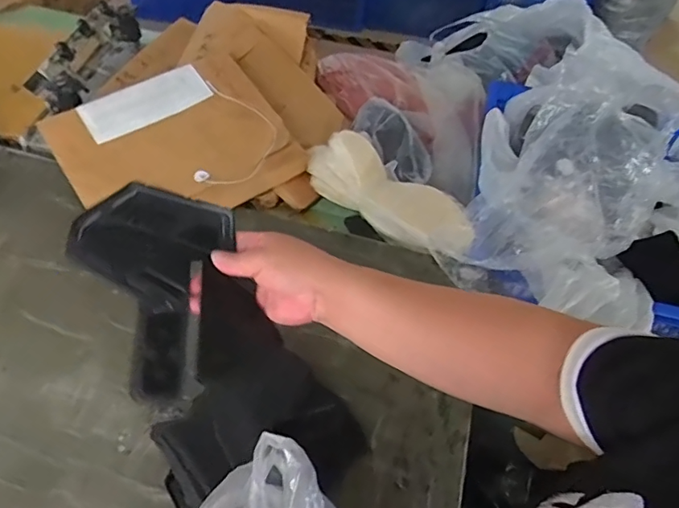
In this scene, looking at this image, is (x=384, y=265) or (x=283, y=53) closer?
(x=384, y=265)

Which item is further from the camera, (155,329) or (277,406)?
(277,406)

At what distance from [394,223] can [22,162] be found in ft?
2.024

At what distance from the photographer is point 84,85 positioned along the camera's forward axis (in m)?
0.914

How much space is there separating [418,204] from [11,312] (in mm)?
594

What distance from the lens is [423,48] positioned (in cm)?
133.0

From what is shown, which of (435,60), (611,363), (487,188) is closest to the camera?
(611,363)

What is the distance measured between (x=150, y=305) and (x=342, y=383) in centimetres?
31.1

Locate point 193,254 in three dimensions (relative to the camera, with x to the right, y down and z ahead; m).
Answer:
(-0.130, 0.000, 0.456)

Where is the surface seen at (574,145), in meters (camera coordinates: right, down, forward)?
(0.356, -0.165, 0.775)

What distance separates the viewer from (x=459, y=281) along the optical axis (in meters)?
0.750

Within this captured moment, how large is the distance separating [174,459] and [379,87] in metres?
0.818

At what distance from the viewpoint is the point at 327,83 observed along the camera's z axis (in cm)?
107.9

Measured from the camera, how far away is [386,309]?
0.420 metres

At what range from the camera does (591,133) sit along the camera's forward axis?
2.410 ft

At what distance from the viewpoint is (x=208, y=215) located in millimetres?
469

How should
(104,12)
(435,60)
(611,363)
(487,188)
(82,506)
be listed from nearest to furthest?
(611,363) → (82,506) → (487,188) → (104,12) → (435,60)

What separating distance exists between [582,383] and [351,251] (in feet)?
1.510

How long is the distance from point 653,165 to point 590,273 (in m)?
0.174

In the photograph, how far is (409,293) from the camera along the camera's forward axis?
0.428m

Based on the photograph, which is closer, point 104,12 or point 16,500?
point 16,500

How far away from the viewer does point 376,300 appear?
421 millimetres

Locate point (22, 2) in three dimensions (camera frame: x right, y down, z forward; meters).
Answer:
(-0.793, -0.632, 1.282)
